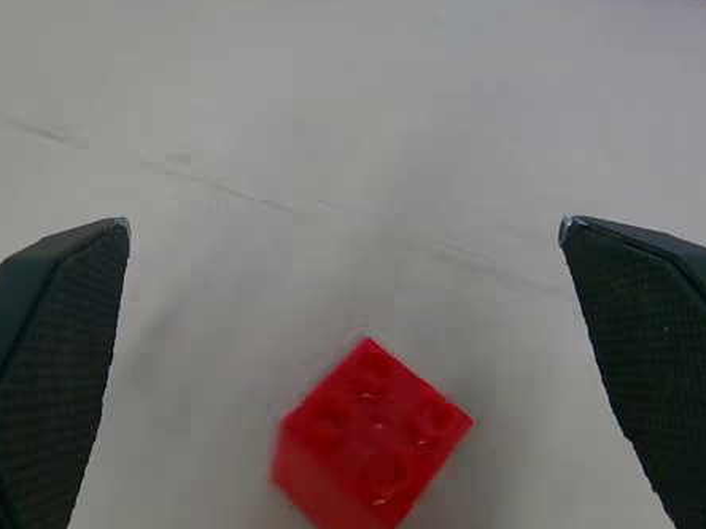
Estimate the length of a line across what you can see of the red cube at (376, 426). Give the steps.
Actual span ~ 4.0 cm
Opposite edges: (305, 517), (416, 377)
Apparent span = sqrt((416 - 305)**2 + (517 - 377)**2) = 179 px
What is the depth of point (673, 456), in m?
0.073
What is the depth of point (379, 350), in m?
0.137
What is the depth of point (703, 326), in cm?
6.9
